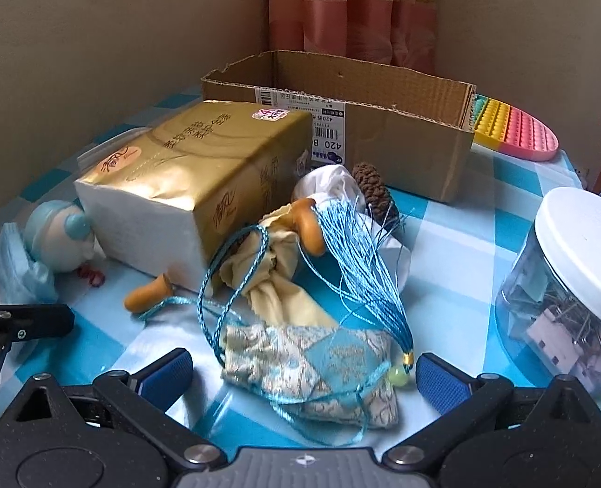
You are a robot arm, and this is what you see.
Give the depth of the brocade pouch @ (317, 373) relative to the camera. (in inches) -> 5 inches.
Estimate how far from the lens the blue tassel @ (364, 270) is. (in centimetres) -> 16 centimetres.
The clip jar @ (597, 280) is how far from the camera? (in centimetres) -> 10 centimetres.
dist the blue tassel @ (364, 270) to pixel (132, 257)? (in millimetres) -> 134 millimetres.
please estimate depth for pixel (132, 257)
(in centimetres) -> 19 centimetres.
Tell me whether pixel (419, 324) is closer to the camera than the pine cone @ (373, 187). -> Yes.
